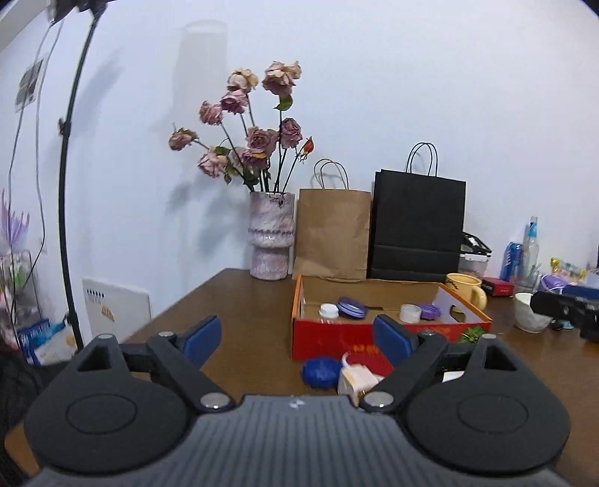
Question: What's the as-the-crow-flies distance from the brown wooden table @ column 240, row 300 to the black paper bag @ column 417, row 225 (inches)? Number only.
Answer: 19.2

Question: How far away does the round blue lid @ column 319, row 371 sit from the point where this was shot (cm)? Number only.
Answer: 33.2

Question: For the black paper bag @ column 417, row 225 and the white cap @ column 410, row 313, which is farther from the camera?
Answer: black paper bag

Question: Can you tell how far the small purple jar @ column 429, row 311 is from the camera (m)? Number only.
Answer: 0.545

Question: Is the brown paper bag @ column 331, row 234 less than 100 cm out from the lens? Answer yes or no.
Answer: yes

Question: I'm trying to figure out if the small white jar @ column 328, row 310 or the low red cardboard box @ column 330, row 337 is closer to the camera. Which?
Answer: low red cardboard box

